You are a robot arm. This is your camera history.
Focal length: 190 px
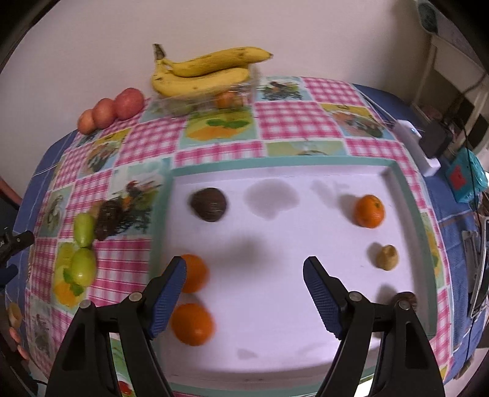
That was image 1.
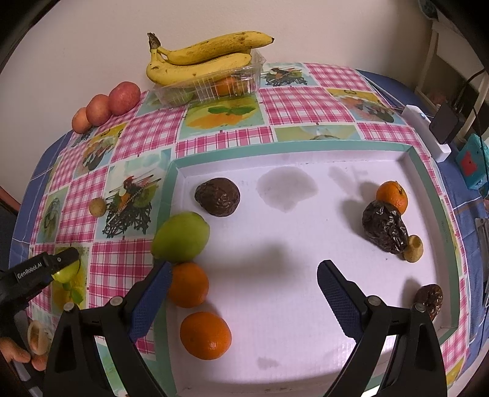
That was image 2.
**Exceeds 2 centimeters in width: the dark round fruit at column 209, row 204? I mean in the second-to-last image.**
yes

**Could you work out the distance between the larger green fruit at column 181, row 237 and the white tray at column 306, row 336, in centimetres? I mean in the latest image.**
Best guess: 12.2 centimeters.

